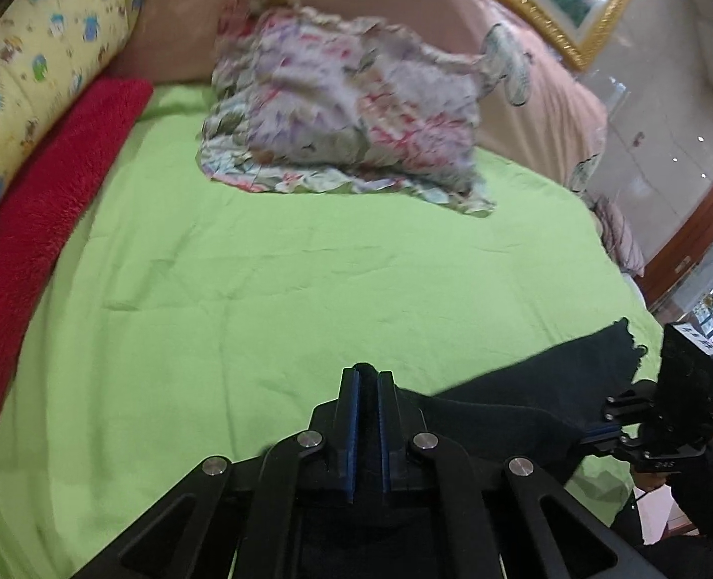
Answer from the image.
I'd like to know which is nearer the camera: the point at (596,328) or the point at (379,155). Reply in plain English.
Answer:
The nearer one is the point at (379,155).
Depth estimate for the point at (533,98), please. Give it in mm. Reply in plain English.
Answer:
It's 527 millimetres away.
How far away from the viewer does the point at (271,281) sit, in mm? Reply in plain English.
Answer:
Estimated at 252 millimetres.
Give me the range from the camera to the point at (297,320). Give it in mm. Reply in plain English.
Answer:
241 millimetres from the camera.
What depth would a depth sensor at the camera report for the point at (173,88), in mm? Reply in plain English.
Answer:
The point at (173,88) sits about 307 millimetres away.
